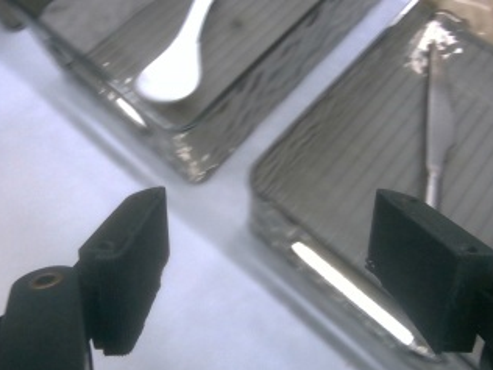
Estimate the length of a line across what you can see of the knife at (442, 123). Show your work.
Real span ~ 2.0 cm
Endpoints: (426, 123), (455, 124)
Span in the image = sqrt((455 - 426)**2 + (124 - 123)**2) = 29 px
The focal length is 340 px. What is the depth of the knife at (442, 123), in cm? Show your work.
Depth = focal length * real span / span in the image = 340 * 2.0 / 29 = 23.4 cm
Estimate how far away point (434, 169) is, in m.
0.234
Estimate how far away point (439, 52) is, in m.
0.275
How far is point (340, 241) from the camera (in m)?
0.222
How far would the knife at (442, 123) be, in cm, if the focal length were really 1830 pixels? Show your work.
Depth = focal length * real span / span in the image = 1830 * 2.0 / 29 = 126.2 cm
